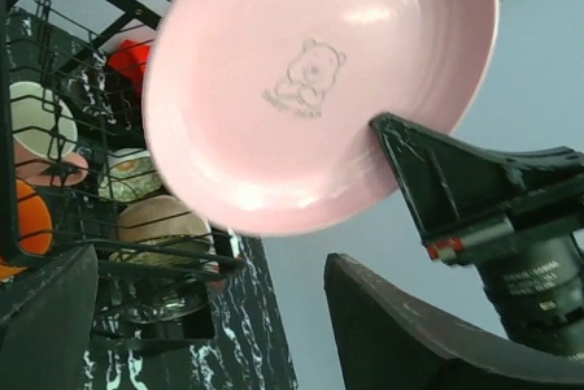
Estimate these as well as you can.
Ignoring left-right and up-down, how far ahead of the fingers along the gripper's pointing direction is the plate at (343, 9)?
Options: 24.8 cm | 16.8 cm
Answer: 16.8 cm
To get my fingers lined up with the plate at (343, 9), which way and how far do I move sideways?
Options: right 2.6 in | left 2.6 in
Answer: right 2.6 in
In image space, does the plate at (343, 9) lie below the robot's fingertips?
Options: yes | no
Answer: no
